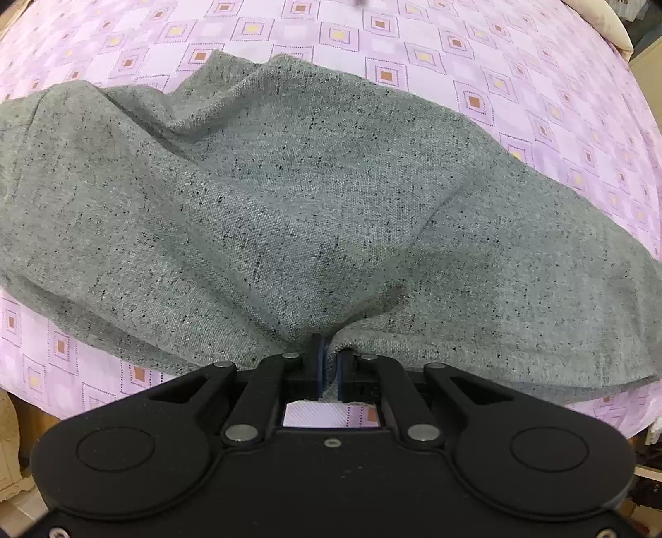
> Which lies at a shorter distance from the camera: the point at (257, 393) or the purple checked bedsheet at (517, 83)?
the point at (257, 393)
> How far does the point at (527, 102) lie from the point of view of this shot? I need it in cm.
24.4 centimeters
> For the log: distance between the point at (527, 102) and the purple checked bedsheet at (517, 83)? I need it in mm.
28 millimeters
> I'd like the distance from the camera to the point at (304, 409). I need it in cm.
16.5 centimeters
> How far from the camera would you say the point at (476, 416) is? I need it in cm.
6.7 centimeters
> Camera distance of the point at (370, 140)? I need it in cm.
17.5 centimeters
